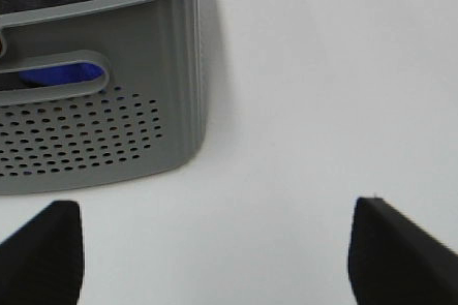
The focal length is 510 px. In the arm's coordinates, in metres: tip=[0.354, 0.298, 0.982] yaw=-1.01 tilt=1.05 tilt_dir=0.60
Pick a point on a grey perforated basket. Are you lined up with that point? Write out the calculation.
Grey perforated basket: pixel (53, 135)
Spot straight below the gripper: below the picture
Gap right in the picture ≈ -0.119 m
Gap up in the picture ≈ 0.157 m
Picture right, in the arm's axes = (cos(yaw), sin(yaw)) = (cos(-1.01), sin(-1.01)) = (0.532, -0.847)
Picture up, in the arm's axes = (-sin(yaw), cos(yaw)) = (0.847, 0.532)
Move = gap right × picture right + gap up × picture up = -0.119 × (0.532, -0.847) + 0.157 × (0.847, 0.532) = (0.070, 0.184) m
Goal = tip + move = (0.354, 0.298) + (0.070, 0.184) = (0.424, 0.482) m
Length of the move = √(0.070² + 0.184²) = 0.197 m
Lined up (within 0.02 m)? 0.197 ≥ 0.02, so no
